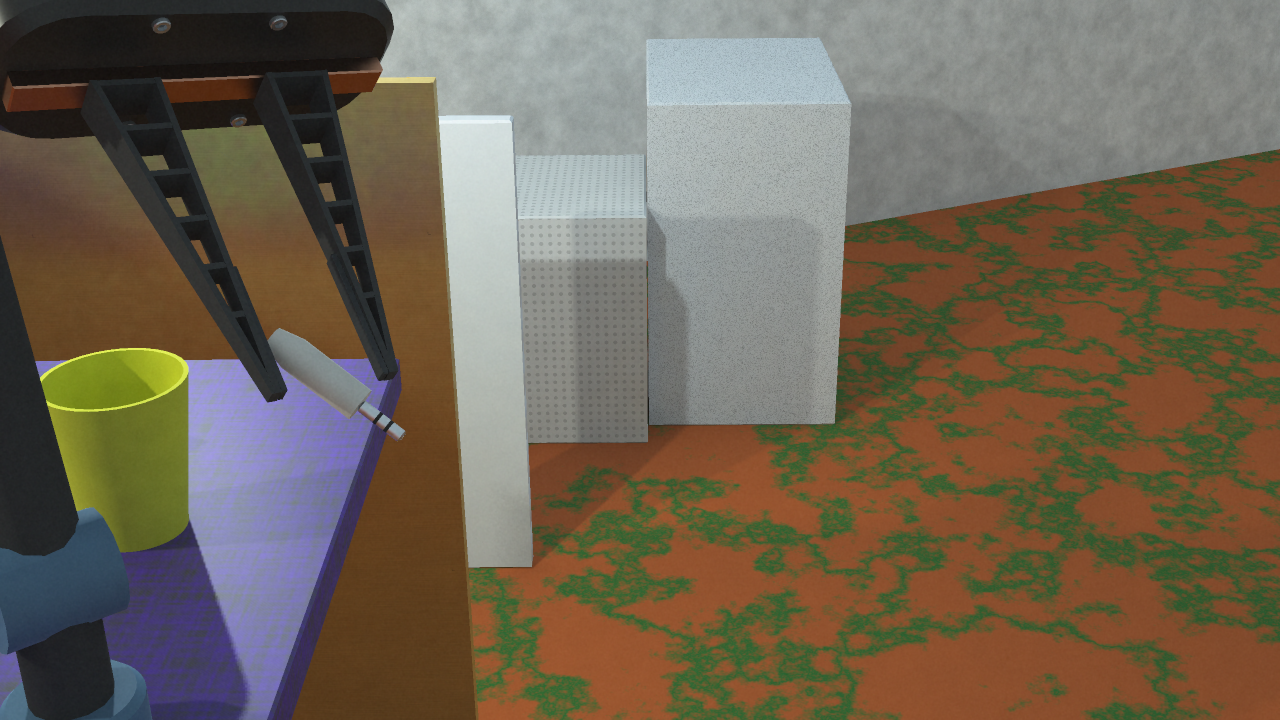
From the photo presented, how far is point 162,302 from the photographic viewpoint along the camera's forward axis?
1392 mm

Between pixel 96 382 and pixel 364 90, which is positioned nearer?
pixel 364 90

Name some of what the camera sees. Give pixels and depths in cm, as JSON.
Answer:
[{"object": "plug", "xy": [327, 380], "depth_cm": 38.9}]

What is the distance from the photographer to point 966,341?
344.4 cm

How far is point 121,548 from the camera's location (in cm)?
91.7

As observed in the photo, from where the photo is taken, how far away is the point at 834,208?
287.2 cm

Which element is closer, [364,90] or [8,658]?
[364,90]

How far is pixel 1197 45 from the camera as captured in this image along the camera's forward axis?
4.46m

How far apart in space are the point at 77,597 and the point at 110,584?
0.02 meters

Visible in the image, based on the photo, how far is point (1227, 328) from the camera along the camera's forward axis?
3.50m

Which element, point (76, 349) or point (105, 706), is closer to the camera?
point (105, 706)

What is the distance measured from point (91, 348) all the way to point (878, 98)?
2.96m

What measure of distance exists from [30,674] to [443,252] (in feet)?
2.35

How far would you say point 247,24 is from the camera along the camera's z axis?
41.9 centimetres

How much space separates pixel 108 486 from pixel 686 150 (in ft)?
6.66

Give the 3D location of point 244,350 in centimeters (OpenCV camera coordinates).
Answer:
(-10.2, -0.2, 38.5)

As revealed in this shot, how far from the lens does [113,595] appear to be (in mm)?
703

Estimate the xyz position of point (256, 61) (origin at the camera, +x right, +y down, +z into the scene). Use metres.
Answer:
(-0.112, -0.087, 0.435)
